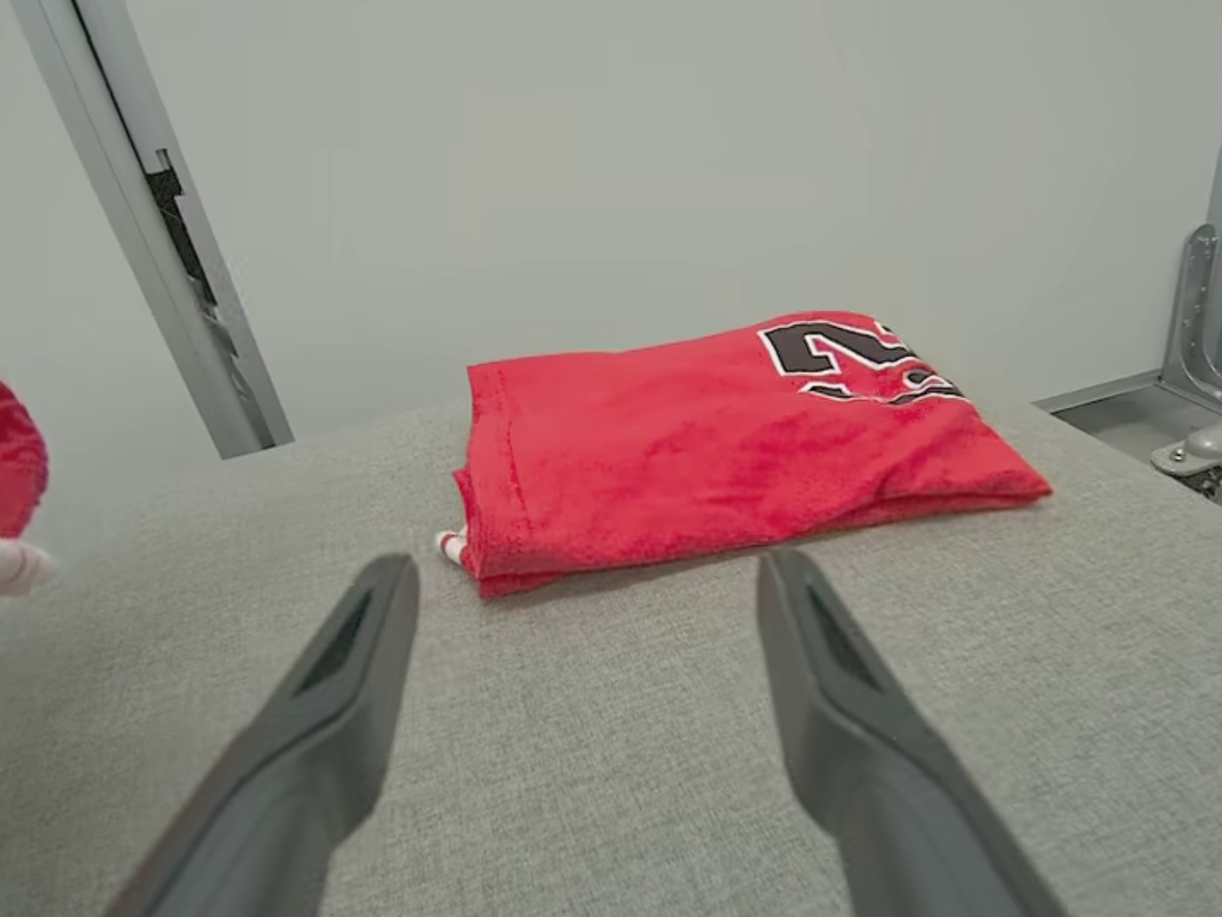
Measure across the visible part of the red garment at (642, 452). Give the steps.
Actual span ≈ 20.2 cm
Endpoints: (458, 485), (961, 397)
Span in pixels = √((961 - 458)² + (485 - 397)²) = 511 px
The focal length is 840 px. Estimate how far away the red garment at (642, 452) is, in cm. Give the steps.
Depth = focal length · actual span / span in pixels = 840 · 20.2 / 511 = 33.2 cm
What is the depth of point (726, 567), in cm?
29.6
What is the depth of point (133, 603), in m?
0.33
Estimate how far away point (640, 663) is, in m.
0.26
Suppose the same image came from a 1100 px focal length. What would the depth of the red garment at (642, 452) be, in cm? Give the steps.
Depth = focal length · actual span / span in pixels = 1100 · 20.2 / 511 = 43.5 cm
